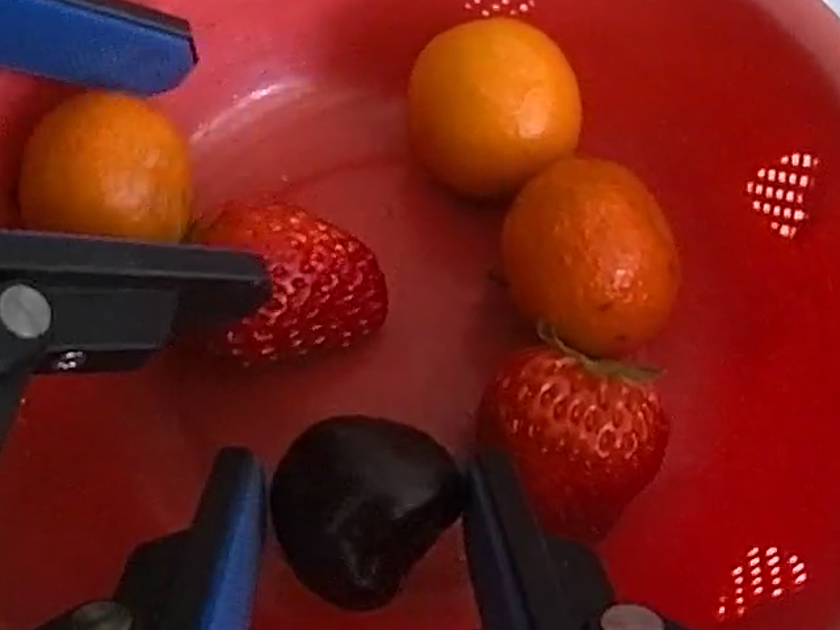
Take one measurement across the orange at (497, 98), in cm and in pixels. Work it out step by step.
True size ≈ 3.8 cm
Opposite edges: (413, 154), (563, 55)
Size in the image = √((563 − 413)² + (154 − 55)²) = 180 px
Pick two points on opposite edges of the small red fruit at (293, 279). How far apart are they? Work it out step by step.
True size ≈ 2.8 cm
Opposite edges: (283, 203), (304, 354)
Size in the image = √((304 − 283)² + (354 − 203)²) = 152 px
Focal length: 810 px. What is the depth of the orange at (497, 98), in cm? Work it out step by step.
Distance = focal length × true size ÷ size in the image = 810 × 3.8 ÷ 180 = 17.1 cm
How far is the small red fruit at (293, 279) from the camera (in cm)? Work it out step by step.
Distance = focal length × true size ÷ size in the image = 810 × 2.8 ÷ 152 = 14.9 cm
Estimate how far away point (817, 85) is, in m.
0.138
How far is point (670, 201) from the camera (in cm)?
17.0
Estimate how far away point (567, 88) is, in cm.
16.0
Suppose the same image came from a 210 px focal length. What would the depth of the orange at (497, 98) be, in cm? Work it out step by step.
Distance = focal length × true size ÷ size in the image = 210 × 3.8 ÷ 180 = 4.4 cm
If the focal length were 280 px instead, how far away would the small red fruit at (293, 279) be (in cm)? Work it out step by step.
Distance = focal length × true size ÷ size in the image = 280 × 2.8 ÷ 152 = 5.2 cm
